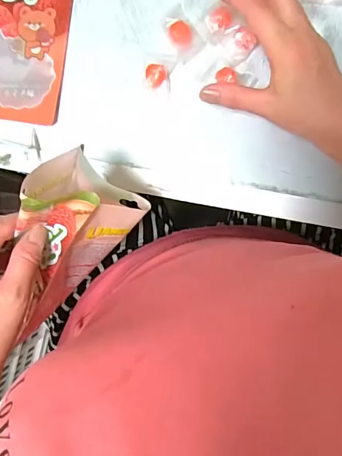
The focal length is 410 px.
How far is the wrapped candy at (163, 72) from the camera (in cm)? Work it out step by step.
Edges: (163, 54), (154, 92)
Physical size ~ 3.8 cm
Size in pixels = sqrt((163 - 154)**2 + (92 - 54)**2) = 39 px
Depth = focal length * physical size / size in pixels = 410 * 3.8 / 39 = 39.9 cm
